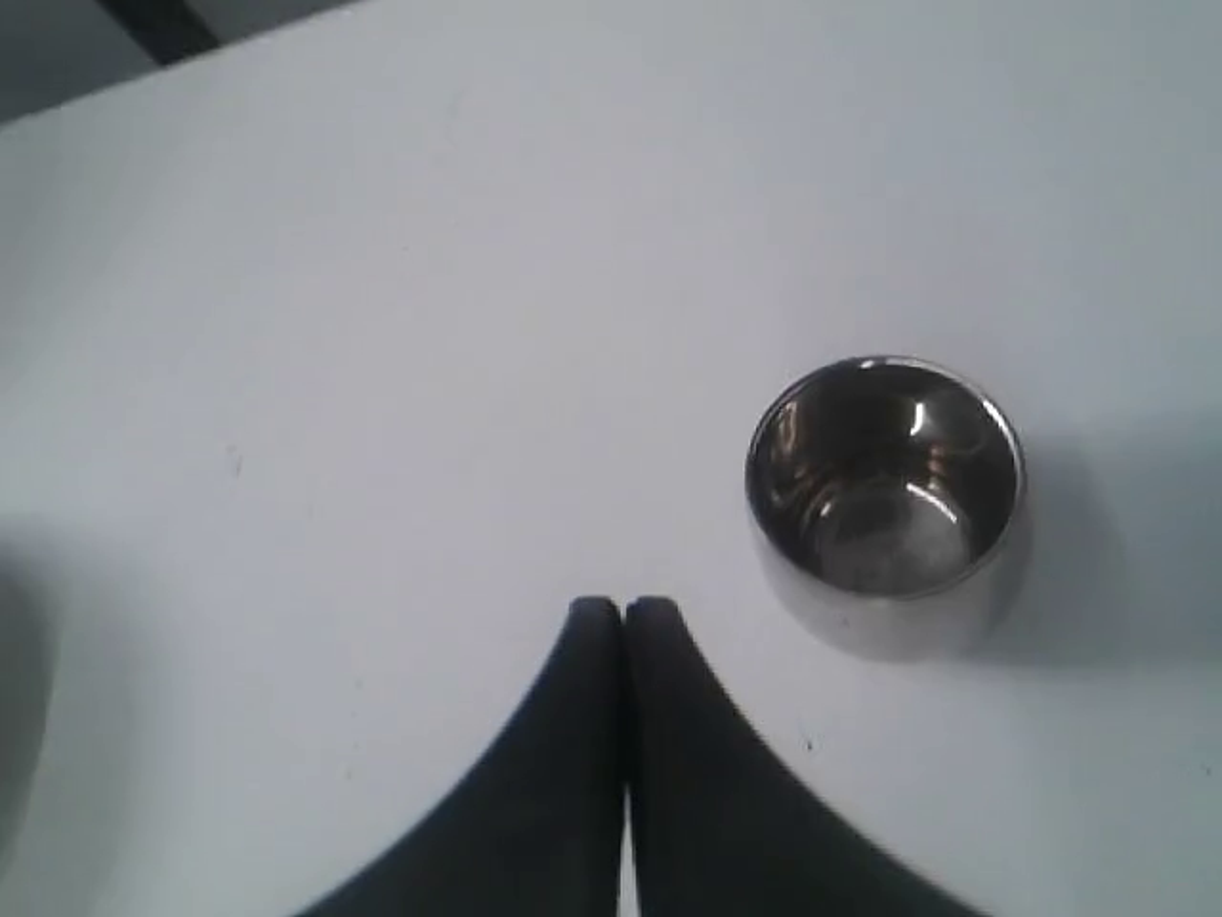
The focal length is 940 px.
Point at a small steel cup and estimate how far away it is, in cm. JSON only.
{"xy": [884, 467], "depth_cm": 29.9}
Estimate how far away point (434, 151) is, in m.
0.472
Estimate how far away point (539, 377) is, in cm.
38.7
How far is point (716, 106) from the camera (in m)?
0.425
